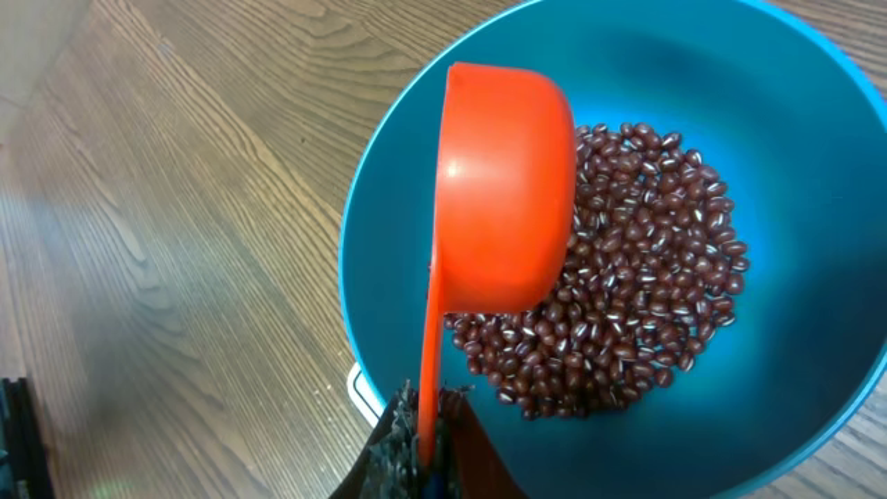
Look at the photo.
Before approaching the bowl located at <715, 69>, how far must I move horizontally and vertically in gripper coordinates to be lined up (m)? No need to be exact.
Move the gripper 0.09 m right and 0.06 m up.

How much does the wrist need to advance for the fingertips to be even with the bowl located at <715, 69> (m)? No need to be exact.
Around 0.09 m to go.

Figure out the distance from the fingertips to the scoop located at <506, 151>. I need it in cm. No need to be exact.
6 cm in a straight line.

